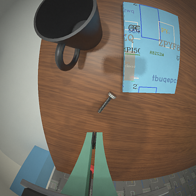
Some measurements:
1. Check the photo: how much farther is point (165, 137) than the bolt @ (111, 96)?
About 0.058 metres
2. Which is farther away in this picture, the mug @ (66, 23) or the book @ (149, 49)?
The book
3. distance camera point (26, 119)
About 1.143 metres
